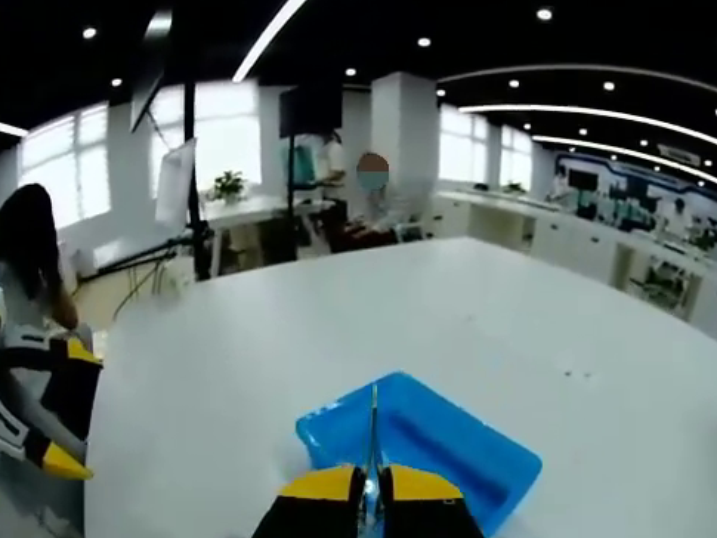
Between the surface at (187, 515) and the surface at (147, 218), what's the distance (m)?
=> ~4.37 meters
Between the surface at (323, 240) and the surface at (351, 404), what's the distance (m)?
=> ~2.19 meters
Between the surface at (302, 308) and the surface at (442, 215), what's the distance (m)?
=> ~3.14 meters
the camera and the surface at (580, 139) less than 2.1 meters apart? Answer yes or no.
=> No
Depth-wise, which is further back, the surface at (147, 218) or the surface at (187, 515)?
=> The surface at (147, 218)
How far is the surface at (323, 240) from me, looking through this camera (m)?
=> ~2.41 meters
